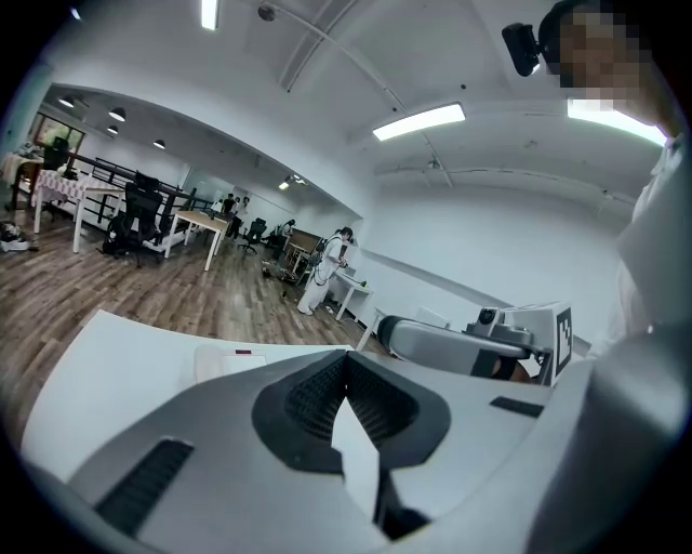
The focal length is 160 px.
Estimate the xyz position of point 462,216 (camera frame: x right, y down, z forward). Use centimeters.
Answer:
(171.9, -81.4, 204.0)

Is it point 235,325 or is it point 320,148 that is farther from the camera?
point 320,148

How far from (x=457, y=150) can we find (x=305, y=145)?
2.399 m

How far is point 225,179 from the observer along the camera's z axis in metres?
4.672

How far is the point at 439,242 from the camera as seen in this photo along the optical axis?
225.0 centimetres

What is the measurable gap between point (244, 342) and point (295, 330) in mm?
705

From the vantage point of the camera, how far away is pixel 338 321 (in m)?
2.831

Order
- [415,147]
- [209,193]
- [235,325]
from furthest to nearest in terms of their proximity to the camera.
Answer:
1. [209,193]
2. [415,147]
3. [235,325]

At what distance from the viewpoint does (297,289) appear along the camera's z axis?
3.476 metres

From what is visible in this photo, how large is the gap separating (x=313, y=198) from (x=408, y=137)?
4.517 meters

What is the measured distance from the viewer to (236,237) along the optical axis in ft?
16.308

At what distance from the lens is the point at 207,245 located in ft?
10.394

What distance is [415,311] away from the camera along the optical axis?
2.353m

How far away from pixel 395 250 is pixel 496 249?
1.599 metres

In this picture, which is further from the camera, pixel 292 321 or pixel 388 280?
pixel 388 280

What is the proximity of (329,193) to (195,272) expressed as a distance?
8.572 feet

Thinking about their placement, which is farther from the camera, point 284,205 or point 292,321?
point 284,205

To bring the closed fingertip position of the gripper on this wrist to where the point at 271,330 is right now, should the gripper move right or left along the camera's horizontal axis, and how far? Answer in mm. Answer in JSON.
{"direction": "left", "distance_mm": 837}

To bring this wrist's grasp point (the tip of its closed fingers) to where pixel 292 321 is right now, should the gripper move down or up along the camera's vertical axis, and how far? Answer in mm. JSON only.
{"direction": "down", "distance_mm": 621}

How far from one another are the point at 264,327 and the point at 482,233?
300.1cm

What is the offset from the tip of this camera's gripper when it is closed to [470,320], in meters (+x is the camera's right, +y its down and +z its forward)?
(1.585, 0.564, 1.622)

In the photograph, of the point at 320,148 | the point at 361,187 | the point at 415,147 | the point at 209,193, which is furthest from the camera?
the point at 209,193

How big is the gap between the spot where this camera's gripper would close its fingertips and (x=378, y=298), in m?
2.937

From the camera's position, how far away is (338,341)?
2189 mm

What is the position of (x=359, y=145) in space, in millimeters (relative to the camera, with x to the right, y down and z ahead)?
(269, -2388, 2624)

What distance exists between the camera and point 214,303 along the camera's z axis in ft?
5.171

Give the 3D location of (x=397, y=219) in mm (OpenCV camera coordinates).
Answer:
(995, -1015, 2962)
